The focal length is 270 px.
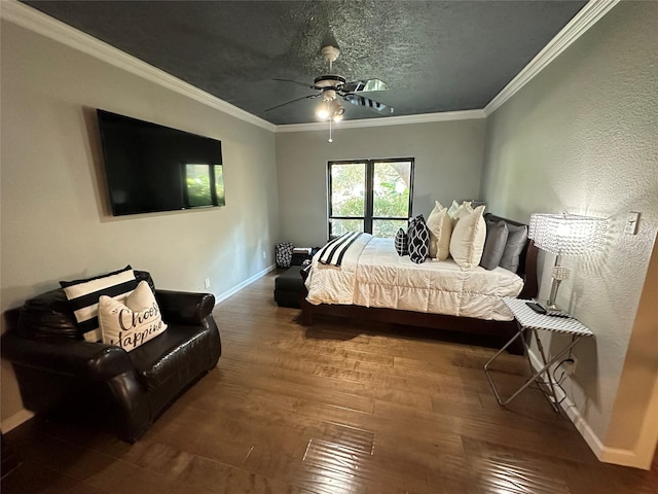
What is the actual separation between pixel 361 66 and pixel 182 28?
148cm

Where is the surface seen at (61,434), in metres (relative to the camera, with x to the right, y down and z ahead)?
(-1.67, 1.17, 1.66)

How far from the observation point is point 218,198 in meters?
3.47

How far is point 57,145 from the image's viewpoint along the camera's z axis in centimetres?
188

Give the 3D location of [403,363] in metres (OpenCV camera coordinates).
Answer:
(0.66, 1.03, 2.35)

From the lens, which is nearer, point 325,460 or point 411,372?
point 325,460

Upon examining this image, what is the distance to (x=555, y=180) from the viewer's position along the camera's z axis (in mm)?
2123

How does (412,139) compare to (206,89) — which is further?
(412,139)

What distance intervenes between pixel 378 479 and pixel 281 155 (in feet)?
15.9

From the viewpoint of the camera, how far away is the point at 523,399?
75.9 inches

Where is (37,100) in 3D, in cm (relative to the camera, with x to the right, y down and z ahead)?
(-192, -97, 176)

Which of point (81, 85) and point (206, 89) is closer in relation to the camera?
point (81, 85)

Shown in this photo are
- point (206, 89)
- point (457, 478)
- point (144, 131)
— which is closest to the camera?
point (457, 478)

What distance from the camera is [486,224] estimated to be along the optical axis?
108 inches

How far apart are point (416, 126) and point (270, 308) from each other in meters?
3.65

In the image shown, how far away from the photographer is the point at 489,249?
8.20ft

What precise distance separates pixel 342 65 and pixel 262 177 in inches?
101

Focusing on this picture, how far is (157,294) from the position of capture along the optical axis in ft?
7.20

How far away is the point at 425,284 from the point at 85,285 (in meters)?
2.66

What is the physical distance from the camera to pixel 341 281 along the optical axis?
9.12ft

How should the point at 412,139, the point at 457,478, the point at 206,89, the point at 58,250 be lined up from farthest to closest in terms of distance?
the point at 412,139 > the point at 206,89 > the point at 58,250 > the point at 457,478

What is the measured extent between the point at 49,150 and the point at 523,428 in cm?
365

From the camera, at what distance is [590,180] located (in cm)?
170
